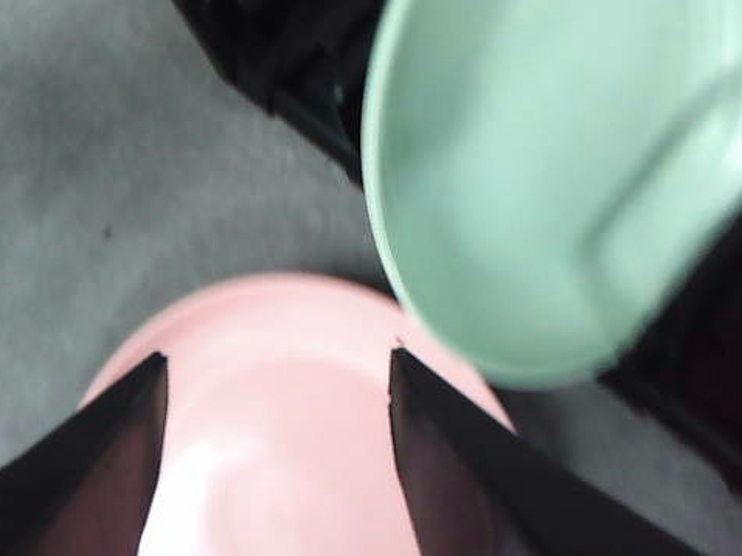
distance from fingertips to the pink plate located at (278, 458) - 0.211 m
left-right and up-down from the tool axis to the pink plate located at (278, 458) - 0.001 m right, then 0.149 m down
